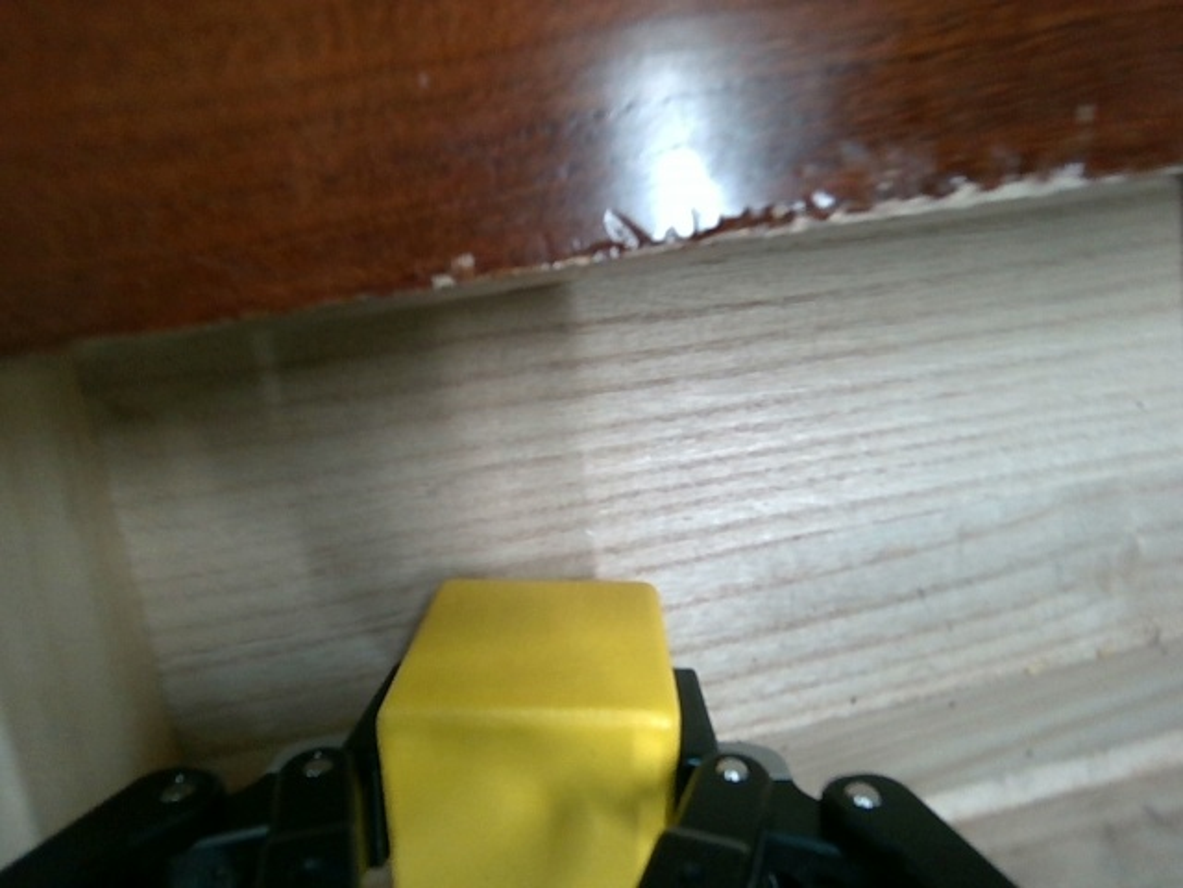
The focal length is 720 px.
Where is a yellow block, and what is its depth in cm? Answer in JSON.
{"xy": [527, 720], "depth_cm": 11.7}
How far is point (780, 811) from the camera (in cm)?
10.7
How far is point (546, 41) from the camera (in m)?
0.093
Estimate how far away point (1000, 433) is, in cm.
19.6
